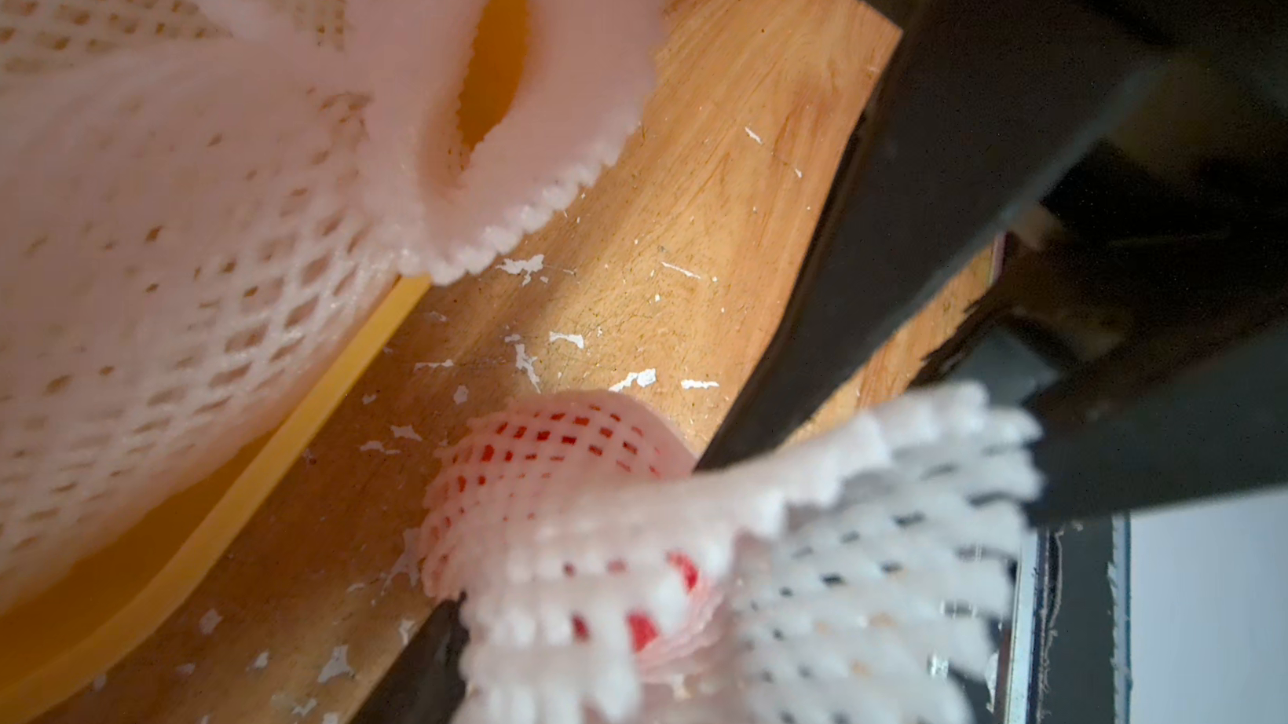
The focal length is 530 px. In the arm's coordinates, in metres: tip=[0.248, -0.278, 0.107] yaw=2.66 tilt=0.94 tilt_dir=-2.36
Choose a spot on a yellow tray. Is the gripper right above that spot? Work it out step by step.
Yellow tray: at (86, 643)
Going straight down, the gripper lands at: (500, 601)
Offset right in the picture ≈ -0.081 m
Offset up in the picture ≈ -0.002 m
Picture right, in the arm's axes = (cos(yaw), sin(yaw)) = (cos(2.66), sin(2.66)) = (-0.886, 0.463)
Picture up, in the arm's axes = (-sin(yaw), cos(yaw)) = (-0.463, -0.886)
Move = offset right · picture right + offset up · picture up = -0.081 · (-0.886, 0.463) + (-0.002) · (-0.463, -0.886) = (0.073, -0.036) m
New position = tip + move = (0.248, -0.278) + (0.073, -0.036) = (0.321, -0.314) m
Distance to move = √(0.073² + (-0.036)²) = 0.081 m
Lined up (within 0.02 m)? 0.081 ≥ 0.02, so no
